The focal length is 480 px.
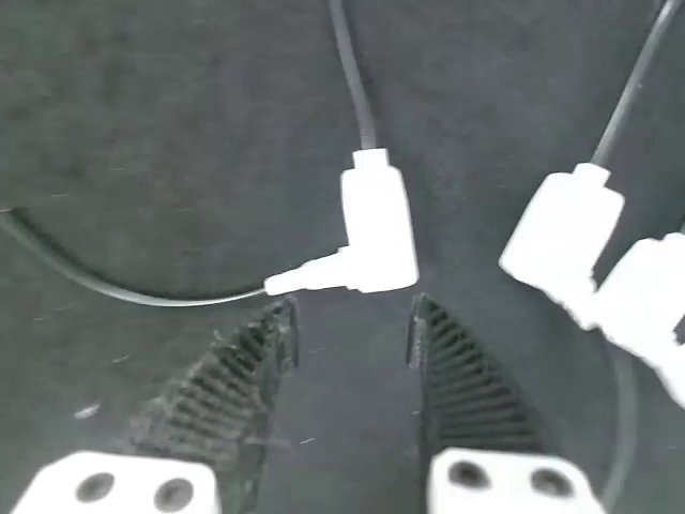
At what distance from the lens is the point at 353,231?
20.5 centimetres

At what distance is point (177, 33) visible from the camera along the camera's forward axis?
0.631 ft

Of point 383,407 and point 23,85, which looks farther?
point 383,407

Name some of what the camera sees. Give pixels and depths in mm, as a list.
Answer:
- white plug (311,281): 221 mm

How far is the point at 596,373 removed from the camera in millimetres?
247

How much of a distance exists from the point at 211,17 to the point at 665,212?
0.720 feet

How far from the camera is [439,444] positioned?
8.5 cm

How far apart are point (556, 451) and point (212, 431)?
60 millimetres

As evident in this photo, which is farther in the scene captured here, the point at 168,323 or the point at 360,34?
the point at 168,323

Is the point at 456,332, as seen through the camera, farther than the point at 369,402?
No

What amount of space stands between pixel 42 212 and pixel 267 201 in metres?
0.094

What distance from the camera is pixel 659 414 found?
25.6 centimetres

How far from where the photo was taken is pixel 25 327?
0.711 feet

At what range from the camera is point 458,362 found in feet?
0.343

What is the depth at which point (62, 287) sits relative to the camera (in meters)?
0.214

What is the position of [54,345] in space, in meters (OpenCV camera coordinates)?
(-0.127, 0.043, 0.220)

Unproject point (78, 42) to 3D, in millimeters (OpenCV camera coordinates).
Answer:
(-101, -81, 190)

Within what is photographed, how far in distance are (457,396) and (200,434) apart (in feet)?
0.160
